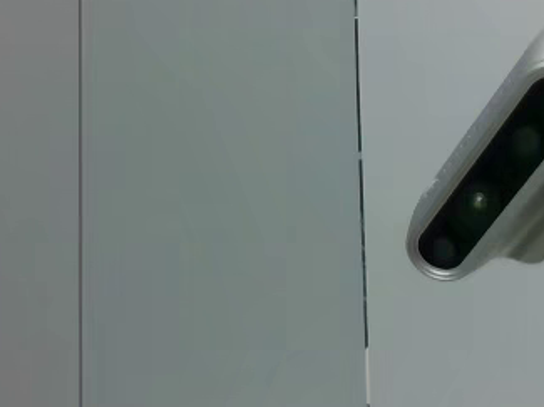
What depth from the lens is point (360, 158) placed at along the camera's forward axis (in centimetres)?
93.5

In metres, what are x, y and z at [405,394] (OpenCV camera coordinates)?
(0.116, 0.167, 0.908)

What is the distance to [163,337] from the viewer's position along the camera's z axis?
0.670 meters

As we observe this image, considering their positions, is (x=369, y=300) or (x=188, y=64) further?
(x=369, y=300)

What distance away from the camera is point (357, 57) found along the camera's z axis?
3.062ft

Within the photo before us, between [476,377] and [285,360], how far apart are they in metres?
0.180

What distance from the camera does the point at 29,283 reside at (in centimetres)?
56.5

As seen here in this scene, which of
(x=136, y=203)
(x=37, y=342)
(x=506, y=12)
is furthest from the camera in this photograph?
(x=506, y=12)

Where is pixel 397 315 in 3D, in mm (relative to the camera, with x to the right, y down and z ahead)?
(110, 99, 917)

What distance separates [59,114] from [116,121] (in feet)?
0.178

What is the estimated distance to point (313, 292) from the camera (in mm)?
854

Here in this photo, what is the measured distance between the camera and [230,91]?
76.3 cm

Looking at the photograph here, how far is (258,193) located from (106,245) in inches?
7.51

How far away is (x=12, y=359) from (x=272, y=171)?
0.317 meters

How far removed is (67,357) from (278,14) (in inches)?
14.37

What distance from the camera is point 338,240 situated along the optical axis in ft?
2.951

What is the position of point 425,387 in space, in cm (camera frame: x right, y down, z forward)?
(13.2, 16.0, 90.0)

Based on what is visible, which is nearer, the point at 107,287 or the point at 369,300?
the point at 107,287

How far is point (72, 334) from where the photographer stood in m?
0.593

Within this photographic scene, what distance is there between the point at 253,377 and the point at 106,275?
187 millimetres

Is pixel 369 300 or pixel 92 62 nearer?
pixel 92 62

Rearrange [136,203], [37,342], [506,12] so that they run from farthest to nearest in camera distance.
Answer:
1. [506,12]
2. [136,203]
3. [37,342]

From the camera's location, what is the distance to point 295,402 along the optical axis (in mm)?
816
